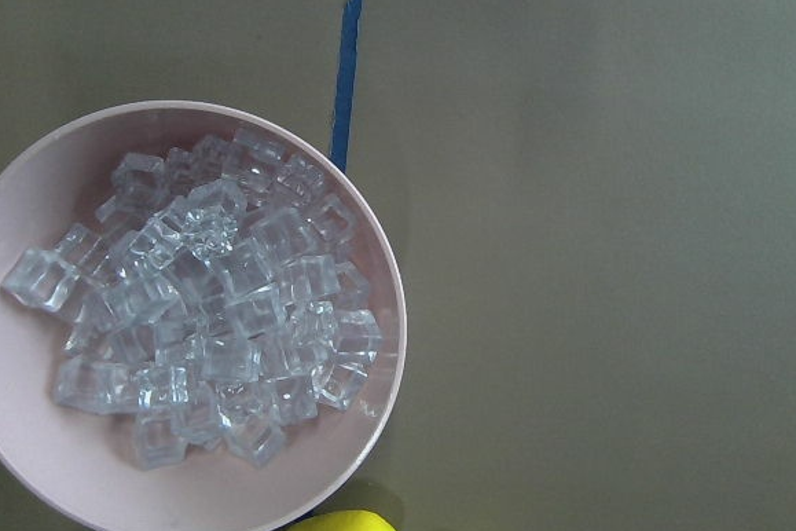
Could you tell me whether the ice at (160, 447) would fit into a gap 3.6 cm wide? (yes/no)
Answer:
yes
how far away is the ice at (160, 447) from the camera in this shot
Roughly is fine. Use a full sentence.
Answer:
Along the camera's viewing axis, the ice at (160, 447) is 34 cm out.
